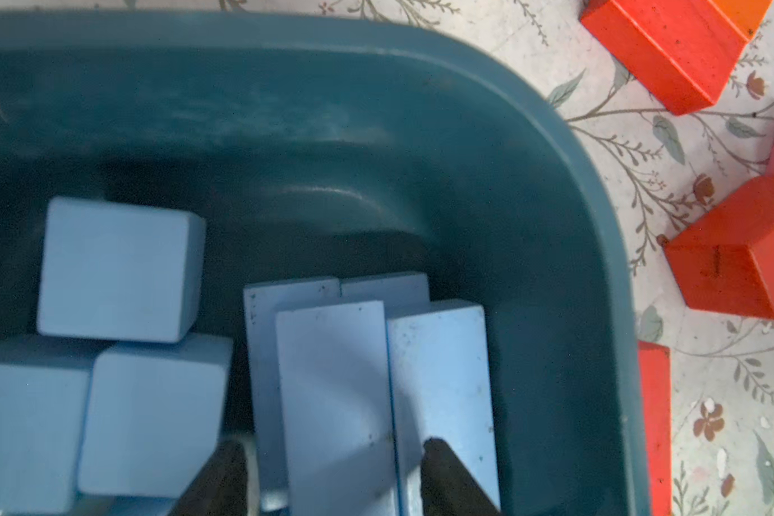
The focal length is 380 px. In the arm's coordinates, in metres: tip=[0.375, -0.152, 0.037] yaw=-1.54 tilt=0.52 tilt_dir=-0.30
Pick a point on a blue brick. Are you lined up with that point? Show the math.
Blue brick: pixel (336, 379)
Going straight down, the gripper lands at: (342, 458)
Gap right in the picture ~ -0.001 m
Gap up in the picture ~ 0.019 m
Picture right, in the arm's axes = (cos(yaw), sin(yaw)) = (cos(-1.54), sin(-1.54)) = (0.031, -1.000)
Picture up, in the arm's axes = (-sin(yaw), cos(yaw)) = (1.000, 0.031)
Move = gap right * picture right + gap up * picture up = -0.001 * (0.031, -1.000) + 0.019 * (1.000, 0.031) = (0.019, 0.002) m
New position = tip + move = (0.375, -0.152) + (0.019, 0.002) = (0.394, -0.150) m
Length of the move = sqrt(0.019**2 + 0.002**2) = 0.019 m
Lined up (within 0.02 m)? 0.019 < 0.02, so yes
